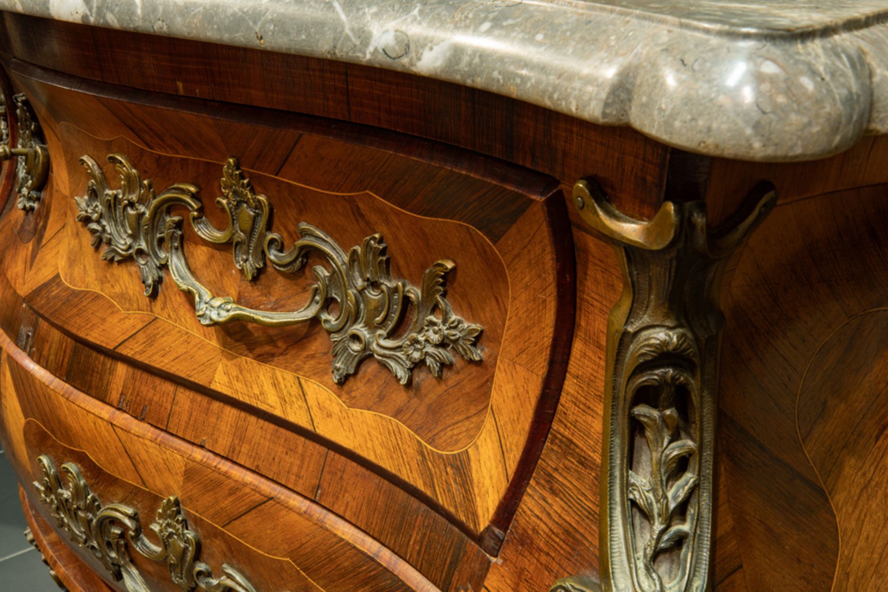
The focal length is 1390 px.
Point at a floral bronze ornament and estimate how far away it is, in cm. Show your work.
Position in the image: (252, 243)
Opposite edges: (78, 197), (479, 353)
Size in the image = √((479 − 78)² + (353 − 197)²) = 430 px
True size ≈ 21.0 cm
Distance from the camera = focal length × true size ÷ size in the image = 1390 × 21.0 ÷ 430 = 67.9 cm
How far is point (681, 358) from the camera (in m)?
0.530
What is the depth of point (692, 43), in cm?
47.7
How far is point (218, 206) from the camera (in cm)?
71.8
